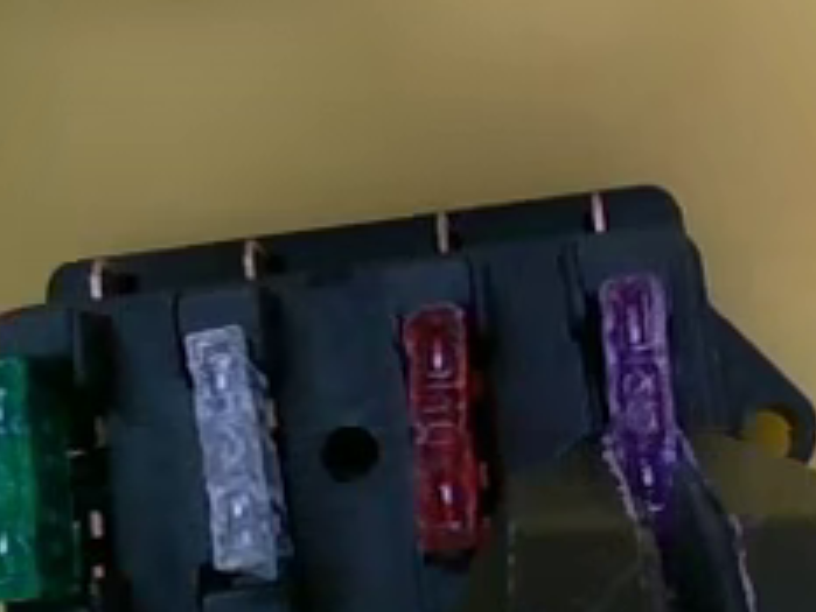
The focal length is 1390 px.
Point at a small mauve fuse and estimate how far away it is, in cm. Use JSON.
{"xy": [436, 337], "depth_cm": 11.3}
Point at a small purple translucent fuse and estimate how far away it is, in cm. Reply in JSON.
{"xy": [639, 358], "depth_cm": 10.4}
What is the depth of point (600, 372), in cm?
10.9
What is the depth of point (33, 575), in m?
0.107
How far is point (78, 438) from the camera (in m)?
0.116
